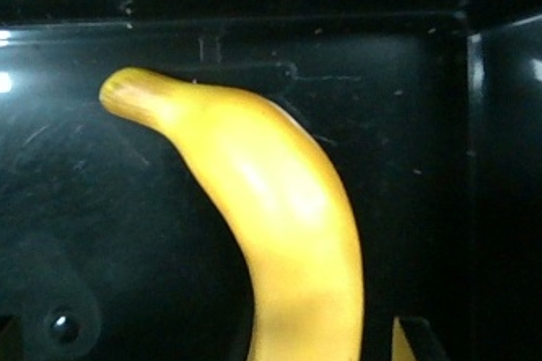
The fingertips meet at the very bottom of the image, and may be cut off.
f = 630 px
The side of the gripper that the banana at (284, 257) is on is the right.
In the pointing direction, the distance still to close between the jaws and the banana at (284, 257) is 2.1 centimeters.
